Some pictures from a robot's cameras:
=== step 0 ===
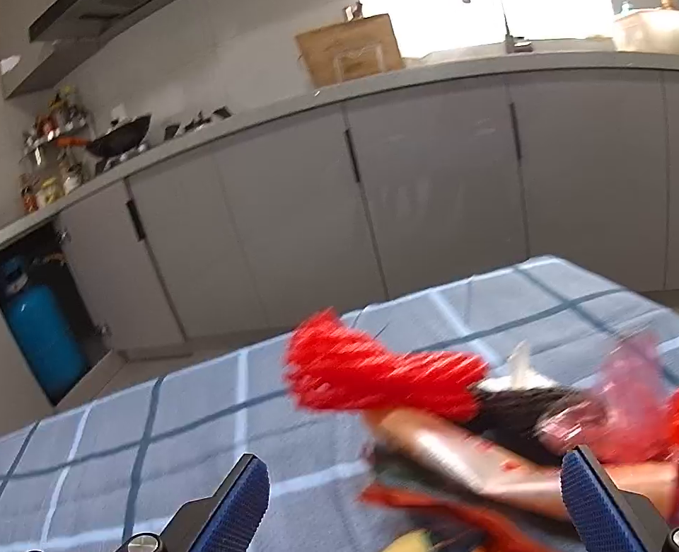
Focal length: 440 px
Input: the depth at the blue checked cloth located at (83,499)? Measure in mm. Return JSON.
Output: {"result_mm": 299}
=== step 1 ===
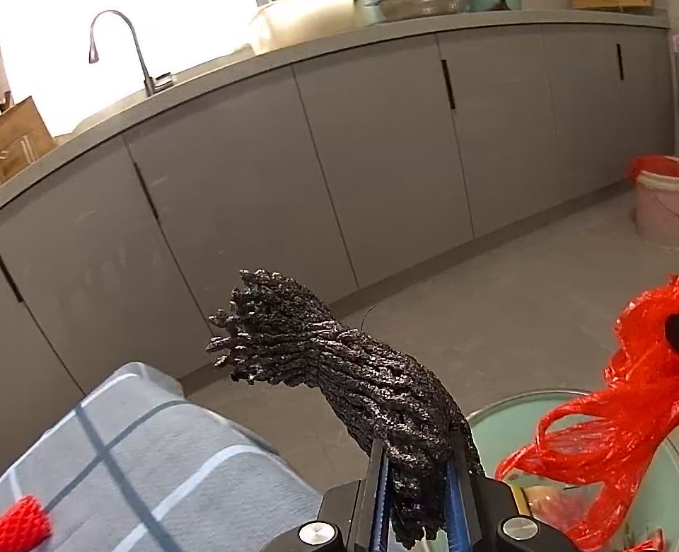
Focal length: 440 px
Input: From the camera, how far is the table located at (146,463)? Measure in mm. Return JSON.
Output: {"result_mm": 280}
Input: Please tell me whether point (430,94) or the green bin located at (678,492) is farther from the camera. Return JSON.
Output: {"result": "point (430,94)"}
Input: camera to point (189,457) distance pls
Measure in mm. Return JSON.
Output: {"result_mm": 275}
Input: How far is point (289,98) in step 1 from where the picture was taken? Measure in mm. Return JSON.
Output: {"result_mm": 1001}
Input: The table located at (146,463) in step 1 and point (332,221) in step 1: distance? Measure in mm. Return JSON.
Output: {"result_mm": 928}
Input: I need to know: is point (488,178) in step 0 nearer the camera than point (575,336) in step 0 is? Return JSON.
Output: {"result": false}
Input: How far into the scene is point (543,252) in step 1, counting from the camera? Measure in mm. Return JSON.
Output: {"result_mm": 1299}
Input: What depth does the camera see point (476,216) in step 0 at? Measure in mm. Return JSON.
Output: {"result_mm": 1134}
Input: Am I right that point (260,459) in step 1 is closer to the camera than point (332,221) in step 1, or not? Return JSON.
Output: {"result": true}
